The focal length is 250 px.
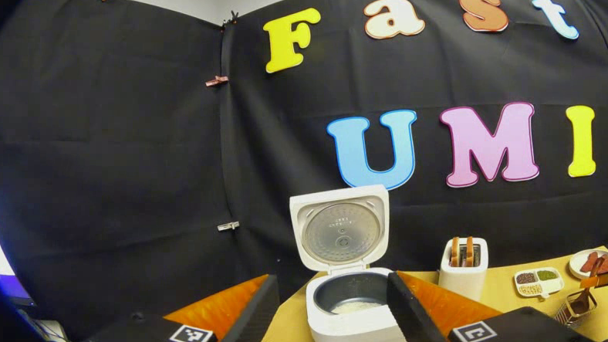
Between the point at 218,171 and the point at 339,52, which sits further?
the point at 218,171

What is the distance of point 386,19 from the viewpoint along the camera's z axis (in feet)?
2.540

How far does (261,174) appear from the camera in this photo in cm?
106.2

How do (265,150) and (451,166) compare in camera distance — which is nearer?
(451,166)

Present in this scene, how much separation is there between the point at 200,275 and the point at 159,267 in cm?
19.6

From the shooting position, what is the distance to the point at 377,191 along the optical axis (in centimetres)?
54.6

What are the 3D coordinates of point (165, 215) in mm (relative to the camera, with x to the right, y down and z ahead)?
(-521, 187, 810)

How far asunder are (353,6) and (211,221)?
1.206 metres

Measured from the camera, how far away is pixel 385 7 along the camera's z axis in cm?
76.6

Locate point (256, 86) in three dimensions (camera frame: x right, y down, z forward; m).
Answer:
(-0.221, -0.430, 1.049)

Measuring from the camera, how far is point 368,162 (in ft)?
2.870

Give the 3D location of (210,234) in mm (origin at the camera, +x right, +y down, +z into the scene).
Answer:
(-399, 302, 961)

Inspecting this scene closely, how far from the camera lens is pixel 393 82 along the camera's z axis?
0.801m

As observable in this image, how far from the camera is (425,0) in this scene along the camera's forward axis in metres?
0.683

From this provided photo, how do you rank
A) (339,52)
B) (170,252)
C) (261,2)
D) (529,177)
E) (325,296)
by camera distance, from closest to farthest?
(325,296), (529,177), (170,252), (339,52), (261,2)

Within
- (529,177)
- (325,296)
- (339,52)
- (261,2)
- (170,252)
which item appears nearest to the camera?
(325,296)

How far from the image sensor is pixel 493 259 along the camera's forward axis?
2.235 ft

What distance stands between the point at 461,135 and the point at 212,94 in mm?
1072

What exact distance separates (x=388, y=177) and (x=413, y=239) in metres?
0.289

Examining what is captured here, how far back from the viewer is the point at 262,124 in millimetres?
1036

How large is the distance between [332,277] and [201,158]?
743 millimetres

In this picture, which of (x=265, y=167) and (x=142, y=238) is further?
(x=265, y=167)

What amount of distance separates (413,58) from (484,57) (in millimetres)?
282
